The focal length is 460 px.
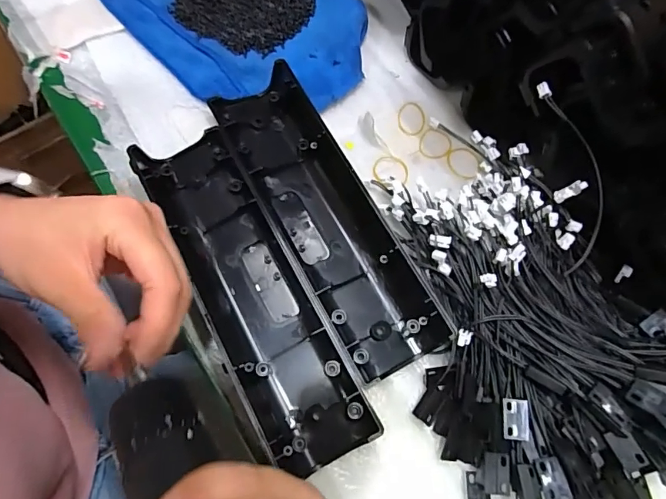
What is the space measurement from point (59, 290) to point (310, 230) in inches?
6.78

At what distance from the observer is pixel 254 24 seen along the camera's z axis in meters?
0.41

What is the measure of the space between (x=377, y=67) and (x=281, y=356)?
272mm

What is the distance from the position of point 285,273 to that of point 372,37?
0.25 metres

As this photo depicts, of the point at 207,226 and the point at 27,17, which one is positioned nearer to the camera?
the point at 207,226

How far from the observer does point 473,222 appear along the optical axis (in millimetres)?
319

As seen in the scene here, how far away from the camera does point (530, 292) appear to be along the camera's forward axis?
0.999ft

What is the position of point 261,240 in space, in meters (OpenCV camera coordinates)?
(-0.052, -0.006, 0.335)

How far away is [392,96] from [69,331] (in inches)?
14.31

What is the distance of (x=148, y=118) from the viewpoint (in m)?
0.37

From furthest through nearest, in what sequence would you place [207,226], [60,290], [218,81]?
[218,81]
[207,226]
[60,290]

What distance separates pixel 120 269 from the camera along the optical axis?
280mm

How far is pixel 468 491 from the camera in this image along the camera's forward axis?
29.0cm

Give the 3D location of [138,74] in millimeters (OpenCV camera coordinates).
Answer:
(-163, -146, 386)

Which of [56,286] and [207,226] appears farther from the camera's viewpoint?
[207,226]

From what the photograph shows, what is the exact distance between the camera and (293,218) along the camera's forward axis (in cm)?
34.8

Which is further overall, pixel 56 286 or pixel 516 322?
pixel 516 322

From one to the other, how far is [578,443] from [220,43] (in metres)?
0.41

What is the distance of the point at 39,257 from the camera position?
22.4 cm

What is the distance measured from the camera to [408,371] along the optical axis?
322mm

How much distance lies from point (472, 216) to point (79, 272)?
0.795 feet

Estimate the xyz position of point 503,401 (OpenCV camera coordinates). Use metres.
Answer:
(0.105, 0.094, 0.286)

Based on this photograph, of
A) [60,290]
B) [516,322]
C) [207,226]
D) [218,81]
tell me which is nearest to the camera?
[60,290]
